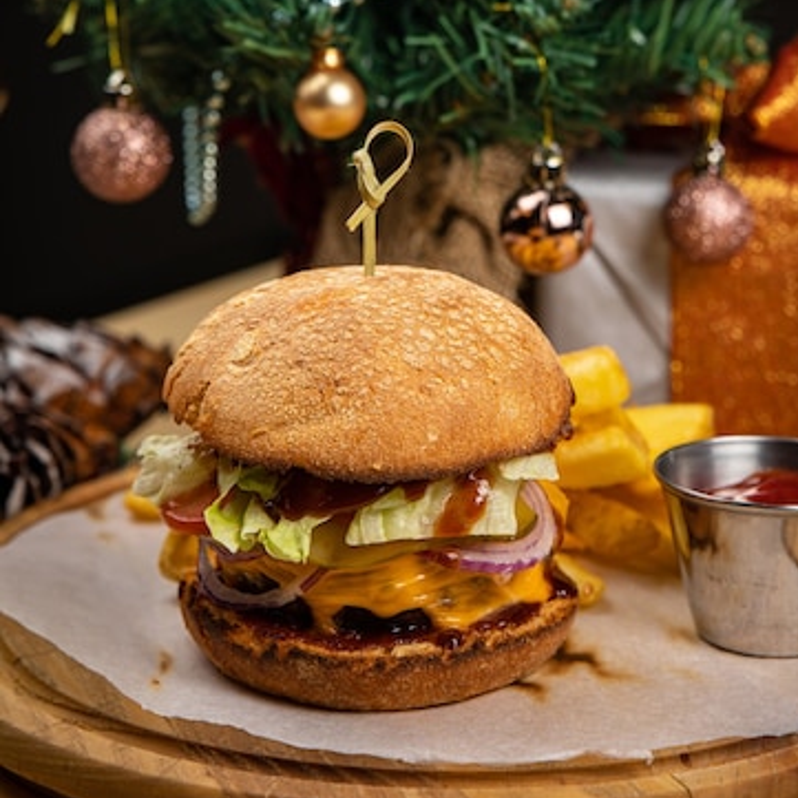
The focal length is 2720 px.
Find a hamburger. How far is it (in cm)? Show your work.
Location: (365, 487)
Opposite edges: (312, 270), (418, 704)
Span in pixels = √((418 - 312)² + (704 - 270)²) = 447 px
Real span ≈ 11.6 cm
Depth = focal length × real span / span in pixels = 2720 × 11.6 / 447 = 70.6 cm
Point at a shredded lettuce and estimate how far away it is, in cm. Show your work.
Location: (295, 536)
Opposite edges: (135, 491), (555, 478)
Span in pixels = √((555 - 135)² + (491 - 478)²) = 420 px
Real span ≈ 10.9 cm
Depth = focal length × real span / span in pixels = 2720 × 10.9 / 420 = 70.6 cm
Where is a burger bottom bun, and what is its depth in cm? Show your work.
Location: (379, 659)
Opposite edges: (202, 651), (547, 659)
Span in pixels = √((547 - 202)² + (659 - 651)²) = 345 px
Real span ≈ 9.0 cm
Depth = focal length × real span / span in pixels = 2720 × 9.0 / 345 = 71.0 cm
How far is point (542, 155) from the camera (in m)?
0.899
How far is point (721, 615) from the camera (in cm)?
74.9
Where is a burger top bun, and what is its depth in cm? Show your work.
Location: (372, 376)
Opposite edges: (169, 372), (567, 381)
Span in pixels = √((567 - 169)² + (381 - 372)²) = 398 px
Real span ≈ 10.3 cm
Depth = focal length × real span / span in pixels = 2720 × 10.3 / 398 = 70.4 cm
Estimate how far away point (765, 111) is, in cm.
96.3
